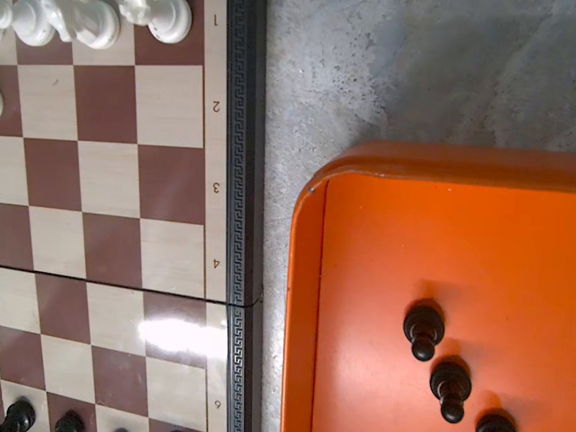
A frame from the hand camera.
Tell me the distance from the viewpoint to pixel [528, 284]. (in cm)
17.8

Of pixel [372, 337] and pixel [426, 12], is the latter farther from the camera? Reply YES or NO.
NO

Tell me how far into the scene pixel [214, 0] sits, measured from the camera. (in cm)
17.7

